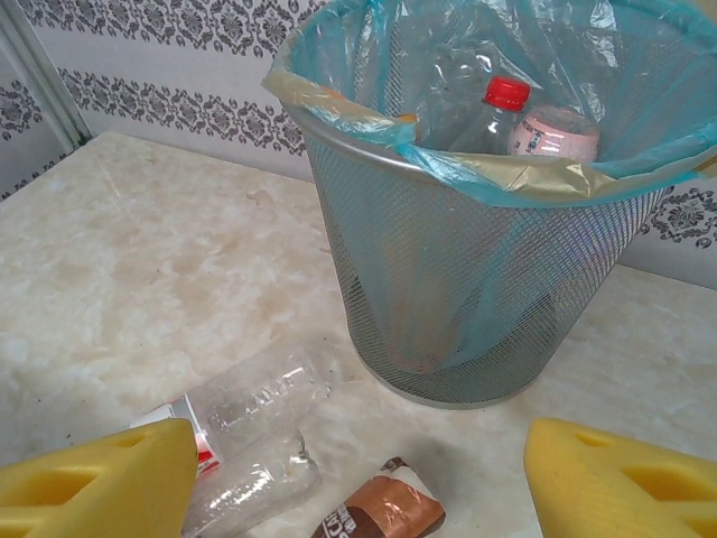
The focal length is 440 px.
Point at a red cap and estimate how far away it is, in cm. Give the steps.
Pixel: (506, 92)
Endpoints: (487, 86), (527, 99)
Size in the image = √((527 - 487)² + (99 - 86)²) = 42 px
Real size ≈ 3.0 cm
Depth = focal length · real size / size in the image = 440 · 3.0 / 42 = 31.4 cm
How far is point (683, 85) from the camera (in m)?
0.260
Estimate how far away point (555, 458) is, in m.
0.080
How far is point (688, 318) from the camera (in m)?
0.459
